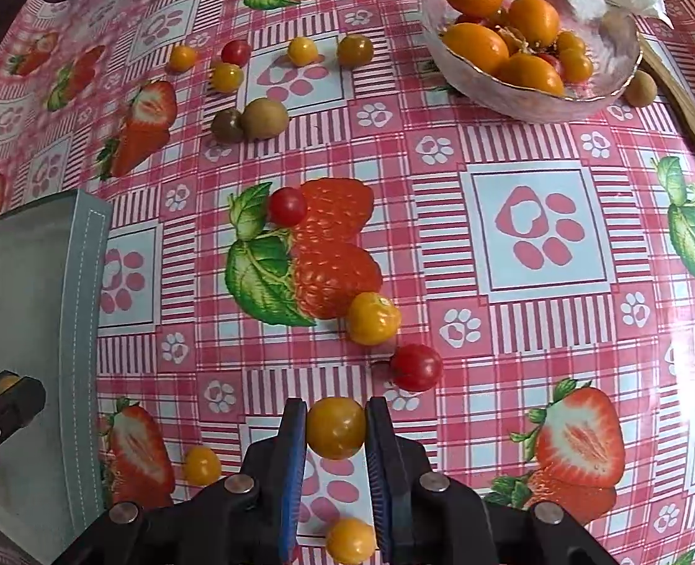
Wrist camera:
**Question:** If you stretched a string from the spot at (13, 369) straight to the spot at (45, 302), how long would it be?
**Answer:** 8.0 centimetres

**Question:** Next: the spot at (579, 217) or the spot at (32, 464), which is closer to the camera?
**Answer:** the spot at (579, 217)

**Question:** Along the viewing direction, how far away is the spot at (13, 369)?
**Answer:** 23.1 centimetres

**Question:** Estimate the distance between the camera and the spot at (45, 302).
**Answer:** 23.2 centimetres

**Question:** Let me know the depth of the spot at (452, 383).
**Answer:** 17.2 centimetres

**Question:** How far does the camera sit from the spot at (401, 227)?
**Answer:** 19.1 centimetres

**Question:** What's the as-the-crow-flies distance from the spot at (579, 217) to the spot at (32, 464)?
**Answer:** 42.9 centimetres

